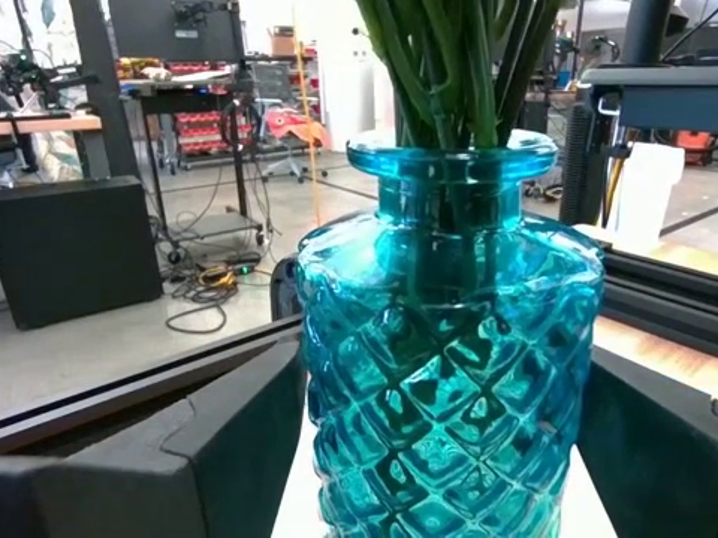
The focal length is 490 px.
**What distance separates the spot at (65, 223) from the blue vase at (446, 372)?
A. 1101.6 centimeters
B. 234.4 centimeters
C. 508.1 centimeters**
B. 234.4 centimeters

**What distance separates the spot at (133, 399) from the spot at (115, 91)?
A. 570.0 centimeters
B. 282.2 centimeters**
B. 282.2 centimeters

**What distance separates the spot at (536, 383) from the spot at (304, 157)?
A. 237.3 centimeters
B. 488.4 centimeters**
B. 488.4 centimeters

